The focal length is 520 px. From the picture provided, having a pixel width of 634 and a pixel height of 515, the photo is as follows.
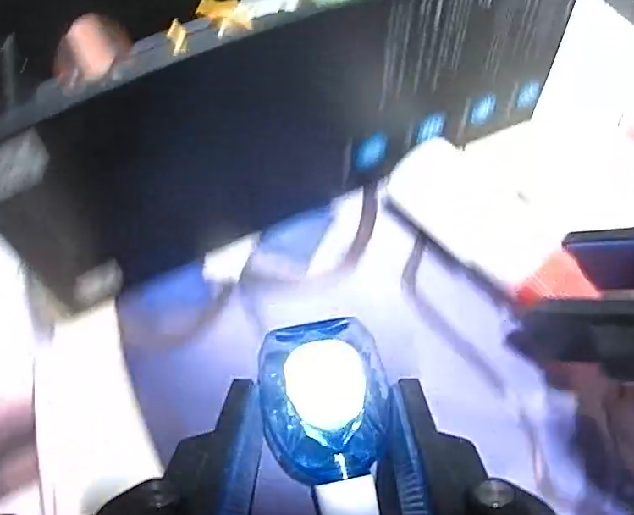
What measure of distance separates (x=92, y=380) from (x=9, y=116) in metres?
0.08

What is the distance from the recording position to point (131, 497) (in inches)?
2.92

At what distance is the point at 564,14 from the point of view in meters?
0.13

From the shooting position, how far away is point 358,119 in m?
0.13

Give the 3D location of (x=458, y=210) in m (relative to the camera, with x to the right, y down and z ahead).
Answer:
(0.041, -0.014, 0.147)

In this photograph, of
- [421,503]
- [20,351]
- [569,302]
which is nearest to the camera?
[421,503]

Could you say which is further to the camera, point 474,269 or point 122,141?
point 474,269

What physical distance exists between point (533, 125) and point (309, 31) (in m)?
0.12

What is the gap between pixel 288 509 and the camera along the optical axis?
118 mm

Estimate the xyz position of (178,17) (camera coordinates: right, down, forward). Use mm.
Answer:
(-59, -101, 198)

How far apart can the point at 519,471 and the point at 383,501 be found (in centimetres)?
3.7

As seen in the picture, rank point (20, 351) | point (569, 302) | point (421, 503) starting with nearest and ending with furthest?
point (421, 503) < point (569, 302) < point (20, 351)

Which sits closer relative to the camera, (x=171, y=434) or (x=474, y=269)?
(x=171, y=434)

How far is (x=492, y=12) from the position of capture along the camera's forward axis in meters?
0.12

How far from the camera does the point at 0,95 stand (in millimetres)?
142

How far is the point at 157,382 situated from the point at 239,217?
5.1cm

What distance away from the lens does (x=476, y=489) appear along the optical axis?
0.251ft

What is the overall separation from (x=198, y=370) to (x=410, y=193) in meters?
0.08

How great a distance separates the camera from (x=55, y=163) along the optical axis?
93 mm

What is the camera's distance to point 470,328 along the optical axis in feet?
0.46

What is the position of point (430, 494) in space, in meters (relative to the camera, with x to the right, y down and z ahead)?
(0.019, 0.040, 0.080)

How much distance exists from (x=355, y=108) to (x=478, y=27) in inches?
1.56

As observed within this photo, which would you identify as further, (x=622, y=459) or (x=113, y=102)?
(x=622, y=459)
